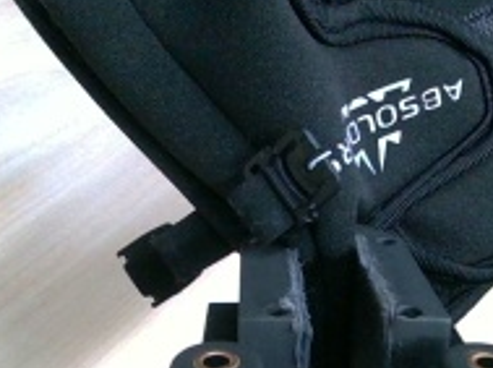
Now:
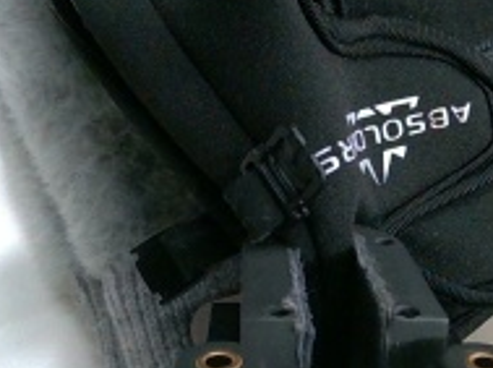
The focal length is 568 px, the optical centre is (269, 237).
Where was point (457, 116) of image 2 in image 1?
moved
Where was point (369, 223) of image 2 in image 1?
moved
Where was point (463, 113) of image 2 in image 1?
moved
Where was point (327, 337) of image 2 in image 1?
moved
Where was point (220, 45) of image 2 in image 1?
moved
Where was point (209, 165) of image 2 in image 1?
moved
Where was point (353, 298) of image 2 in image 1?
on the gripper
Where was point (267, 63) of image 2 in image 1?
moved
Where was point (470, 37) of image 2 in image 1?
moved
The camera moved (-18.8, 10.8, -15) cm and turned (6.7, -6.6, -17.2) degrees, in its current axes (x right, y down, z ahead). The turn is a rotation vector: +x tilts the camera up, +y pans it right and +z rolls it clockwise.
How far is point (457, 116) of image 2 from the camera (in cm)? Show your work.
In image 1: it moved, so can't triangulate
Estimated depth ≈ 12.9 cm
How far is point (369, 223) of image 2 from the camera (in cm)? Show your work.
In image 1: it moved, so can't triangulate
Estimated depth ≈ 11.5 cm
